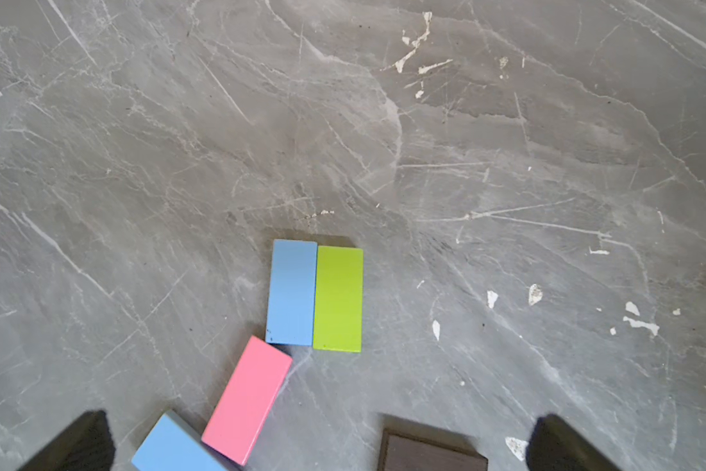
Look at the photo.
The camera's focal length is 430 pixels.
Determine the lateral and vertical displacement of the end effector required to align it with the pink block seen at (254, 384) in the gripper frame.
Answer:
left: 34 mm, down: 121 mm
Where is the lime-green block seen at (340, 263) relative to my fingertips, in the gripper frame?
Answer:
right: 18 mm, down: 75 mm, forward: 166 mm
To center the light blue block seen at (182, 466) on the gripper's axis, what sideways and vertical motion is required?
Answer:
left: 73 mm, down: 149 mm
